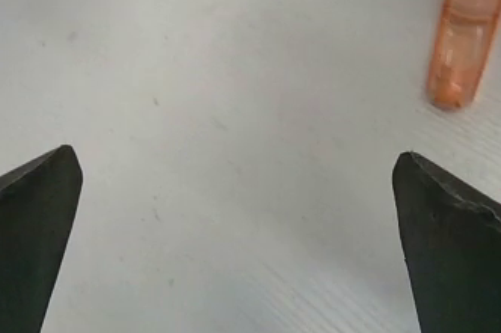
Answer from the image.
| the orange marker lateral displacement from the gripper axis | Right: 10 centimeters. |
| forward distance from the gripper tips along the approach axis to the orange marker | 11 centimeters. |
